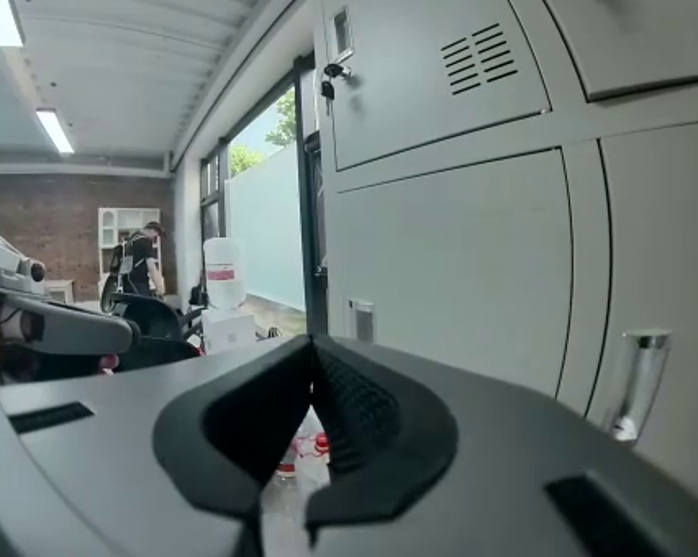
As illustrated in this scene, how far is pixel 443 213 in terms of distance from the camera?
23.8 centimetres

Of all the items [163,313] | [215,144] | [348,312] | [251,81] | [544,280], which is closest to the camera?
[544,280]

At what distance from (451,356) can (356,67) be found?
0.38 metres

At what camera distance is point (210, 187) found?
308.8cm

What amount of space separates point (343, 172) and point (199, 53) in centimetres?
231.4

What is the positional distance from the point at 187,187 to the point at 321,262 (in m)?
3.03

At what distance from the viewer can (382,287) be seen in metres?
0.31

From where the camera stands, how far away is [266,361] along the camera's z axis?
0.293 ft

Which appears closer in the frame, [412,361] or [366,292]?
[412,361]

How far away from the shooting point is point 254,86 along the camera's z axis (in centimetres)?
155.6

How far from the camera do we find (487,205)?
0.21m

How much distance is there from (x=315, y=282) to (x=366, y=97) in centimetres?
133.0

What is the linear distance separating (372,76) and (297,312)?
1.82 m

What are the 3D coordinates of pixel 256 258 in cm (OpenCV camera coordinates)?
(-89.3, -17.8, 229.5)

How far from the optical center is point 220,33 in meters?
1.14

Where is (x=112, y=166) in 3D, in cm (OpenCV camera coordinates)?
(-385.8, -162.6, 267.0)

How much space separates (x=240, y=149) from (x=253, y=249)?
1.20m

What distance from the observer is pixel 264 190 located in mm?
2015

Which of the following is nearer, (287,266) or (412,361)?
(412,361)

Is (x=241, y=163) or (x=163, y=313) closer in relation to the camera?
(x=163, y=313)

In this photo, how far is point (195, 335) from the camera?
2.13 metres

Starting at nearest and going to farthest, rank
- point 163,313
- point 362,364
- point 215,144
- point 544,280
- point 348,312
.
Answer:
point 362,364 < point 544,280 < point 348,312 < point 163,313 < point 215,144

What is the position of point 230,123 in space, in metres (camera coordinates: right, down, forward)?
(-1.306, -1.674, 2.170)
